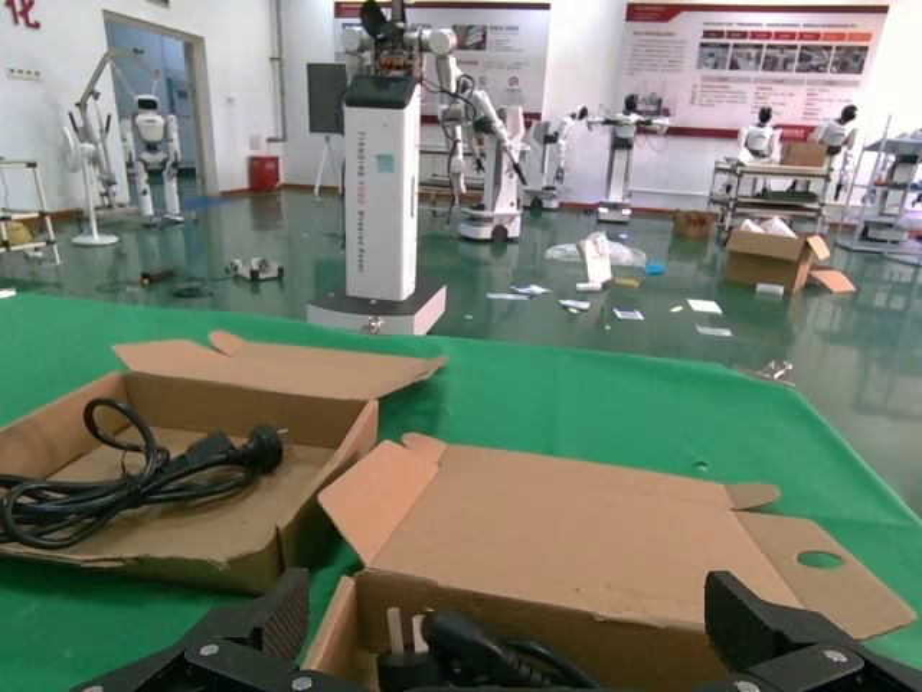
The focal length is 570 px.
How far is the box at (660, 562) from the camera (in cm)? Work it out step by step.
Physical size ≈ 29.8 cm
Edge pixels: (364, 561), (861, 563)
Size in pixels = √((861 - 364)² + (563 - 561)²) = 497 px
Distance from the camera = focal length · physical size / size in pixels = 570 · 29.8 / 497 = 34.2 cm
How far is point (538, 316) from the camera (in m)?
3.537
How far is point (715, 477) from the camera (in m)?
0.480
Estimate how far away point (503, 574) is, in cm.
30.5
